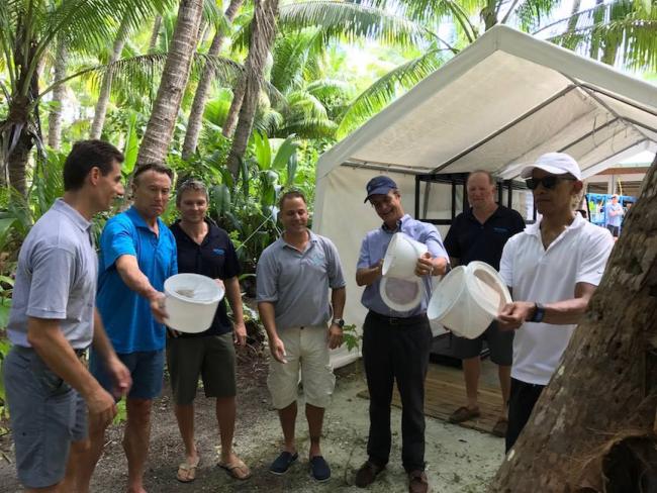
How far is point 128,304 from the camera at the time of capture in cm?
279

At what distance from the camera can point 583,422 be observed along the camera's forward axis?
1194 mm

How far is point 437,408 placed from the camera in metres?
4.48

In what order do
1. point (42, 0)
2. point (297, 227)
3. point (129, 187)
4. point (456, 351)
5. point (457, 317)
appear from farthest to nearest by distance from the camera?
point (42, 0), point (129, 187), point (456, 351), point (297, 227), point (457, 317)

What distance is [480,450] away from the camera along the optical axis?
12.3ft

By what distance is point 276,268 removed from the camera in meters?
3.28

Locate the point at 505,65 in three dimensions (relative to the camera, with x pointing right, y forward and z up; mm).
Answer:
(1387, 3943, 1419)

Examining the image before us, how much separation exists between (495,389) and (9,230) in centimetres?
455

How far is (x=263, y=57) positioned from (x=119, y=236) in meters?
5.46

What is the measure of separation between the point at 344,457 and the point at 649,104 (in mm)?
3036

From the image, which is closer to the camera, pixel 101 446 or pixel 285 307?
pixel 101 446

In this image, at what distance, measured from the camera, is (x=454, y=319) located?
235 cm

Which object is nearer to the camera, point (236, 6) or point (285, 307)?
point (285, 307)

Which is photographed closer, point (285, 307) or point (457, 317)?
point (457, 317)

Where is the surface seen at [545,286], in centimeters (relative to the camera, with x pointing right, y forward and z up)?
(101, 234, -19)

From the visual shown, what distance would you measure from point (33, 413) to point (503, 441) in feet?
10.6

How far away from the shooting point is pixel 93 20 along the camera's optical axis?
666cm

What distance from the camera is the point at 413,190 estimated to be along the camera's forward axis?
5957 millimetres

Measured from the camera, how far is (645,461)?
1.17 metres

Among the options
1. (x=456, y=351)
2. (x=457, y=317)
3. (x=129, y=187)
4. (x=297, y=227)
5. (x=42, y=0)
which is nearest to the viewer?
(x=457, y=317)

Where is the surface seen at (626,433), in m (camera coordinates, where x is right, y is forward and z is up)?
(0.68, 1.16, -0.43)

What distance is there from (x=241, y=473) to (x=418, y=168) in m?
3.82

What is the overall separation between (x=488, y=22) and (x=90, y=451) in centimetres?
1095
